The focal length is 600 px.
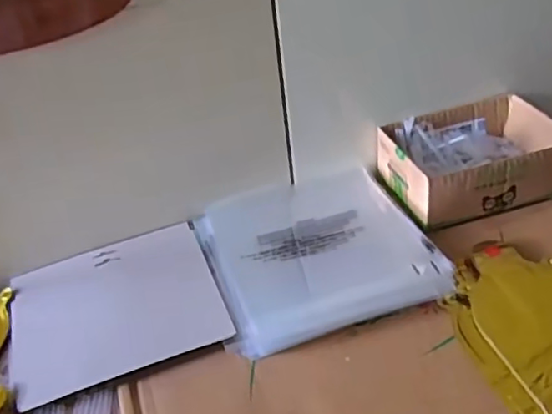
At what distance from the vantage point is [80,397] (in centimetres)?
53.6

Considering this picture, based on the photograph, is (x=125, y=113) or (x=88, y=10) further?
(x=125, y=113)

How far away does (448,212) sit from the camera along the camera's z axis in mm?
638

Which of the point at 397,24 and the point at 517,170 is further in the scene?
the point at 397,24

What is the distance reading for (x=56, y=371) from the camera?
55.4 cm

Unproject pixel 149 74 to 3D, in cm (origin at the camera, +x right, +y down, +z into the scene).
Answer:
(-15.1, -15.8, 71.2)

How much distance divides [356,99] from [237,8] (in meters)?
0.19

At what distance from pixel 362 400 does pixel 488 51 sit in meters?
0.48

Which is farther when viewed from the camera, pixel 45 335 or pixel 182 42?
pixel 182 42

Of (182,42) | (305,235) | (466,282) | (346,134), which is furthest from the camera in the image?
(346,134)

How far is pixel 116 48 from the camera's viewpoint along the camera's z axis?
27.09 inches

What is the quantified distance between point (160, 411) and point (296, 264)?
198 millimetres

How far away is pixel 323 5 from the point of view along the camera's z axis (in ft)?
2.44

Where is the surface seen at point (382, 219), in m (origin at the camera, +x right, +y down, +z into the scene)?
(0.118, 0.013, 0.658)

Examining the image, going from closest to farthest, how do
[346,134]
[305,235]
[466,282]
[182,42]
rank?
[466,282] → [305,235] → [182,42] → [346,134]

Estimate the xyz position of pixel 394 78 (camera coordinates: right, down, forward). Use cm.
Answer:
(15.6, -16.8, 77.9)

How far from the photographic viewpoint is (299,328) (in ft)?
1.85

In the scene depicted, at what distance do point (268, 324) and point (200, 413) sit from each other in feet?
0.34

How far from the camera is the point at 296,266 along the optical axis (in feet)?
2.02

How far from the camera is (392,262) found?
0.60m

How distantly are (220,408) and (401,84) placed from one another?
479mm

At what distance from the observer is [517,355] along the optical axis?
0.51 m

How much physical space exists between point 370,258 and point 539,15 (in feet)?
1.25
